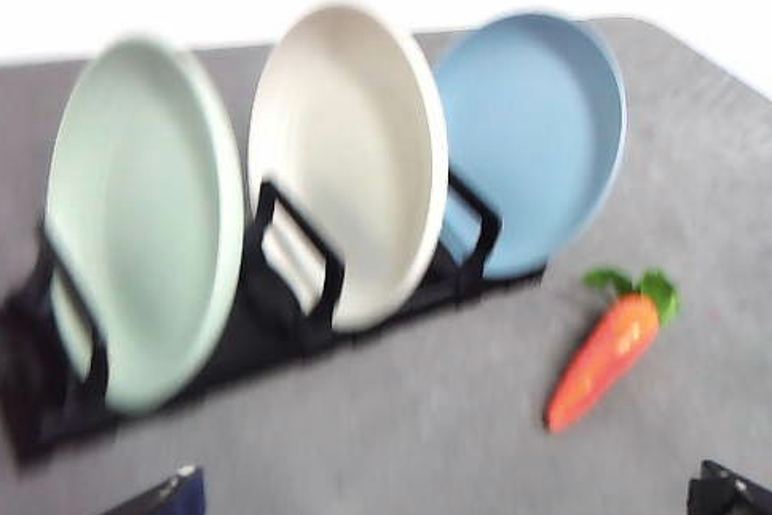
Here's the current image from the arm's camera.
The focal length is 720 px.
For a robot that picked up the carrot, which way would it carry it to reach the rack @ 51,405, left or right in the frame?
Left.
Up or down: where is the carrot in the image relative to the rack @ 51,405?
Up.
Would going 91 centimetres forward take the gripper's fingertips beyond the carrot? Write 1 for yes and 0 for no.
1
